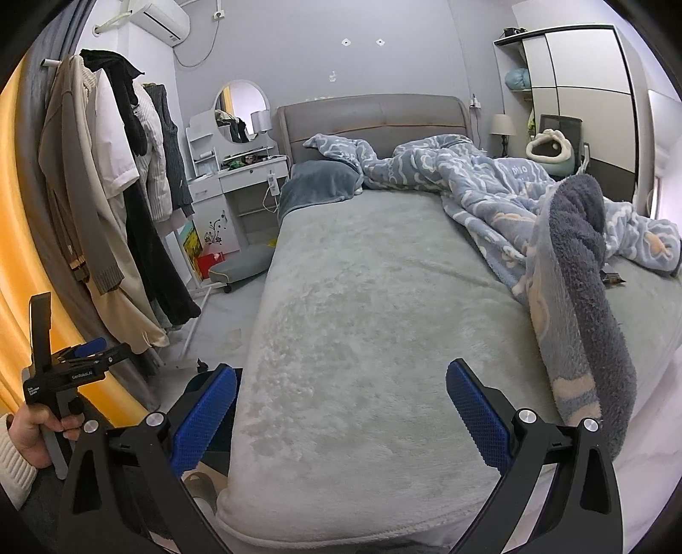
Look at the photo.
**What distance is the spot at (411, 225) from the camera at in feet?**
2.4

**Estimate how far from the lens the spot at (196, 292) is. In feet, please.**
4.8

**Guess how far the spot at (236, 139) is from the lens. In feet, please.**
5.5

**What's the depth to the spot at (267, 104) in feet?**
5.2

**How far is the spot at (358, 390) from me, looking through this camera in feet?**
0.9

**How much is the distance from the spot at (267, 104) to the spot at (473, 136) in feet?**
5.6

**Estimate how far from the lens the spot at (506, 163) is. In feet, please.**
3.4

